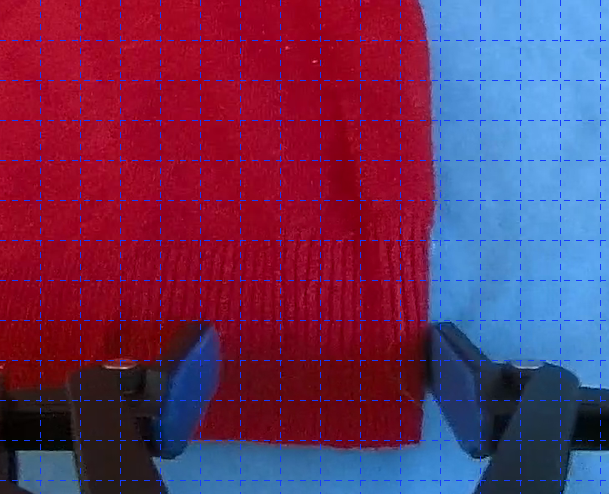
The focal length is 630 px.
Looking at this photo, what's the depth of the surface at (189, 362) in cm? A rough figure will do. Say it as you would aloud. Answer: Eleven centimetres
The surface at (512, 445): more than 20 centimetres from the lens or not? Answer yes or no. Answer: No
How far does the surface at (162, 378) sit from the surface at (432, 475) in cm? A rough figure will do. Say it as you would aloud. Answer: Seven centimetres
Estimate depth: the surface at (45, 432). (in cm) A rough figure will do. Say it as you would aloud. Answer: Nine centimetres
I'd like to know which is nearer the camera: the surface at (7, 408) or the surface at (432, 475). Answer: The surface at (7, 408)
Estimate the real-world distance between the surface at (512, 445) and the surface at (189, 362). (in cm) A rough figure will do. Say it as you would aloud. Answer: Six centimetres
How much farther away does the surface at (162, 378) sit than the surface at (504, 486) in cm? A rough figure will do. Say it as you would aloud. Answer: Three centimetres
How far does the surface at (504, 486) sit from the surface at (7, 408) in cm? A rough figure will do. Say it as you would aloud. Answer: Seven centimetres
